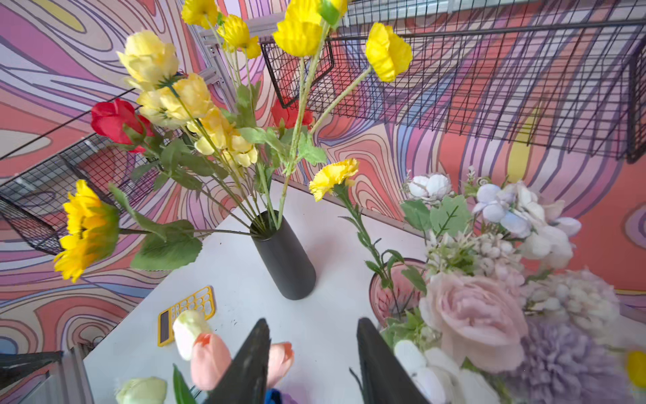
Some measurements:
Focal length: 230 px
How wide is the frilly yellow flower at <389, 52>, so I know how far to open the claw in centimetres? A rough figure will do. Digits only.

4

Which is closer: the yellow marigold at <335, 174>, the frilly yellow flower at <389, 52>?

frilly yellow flower

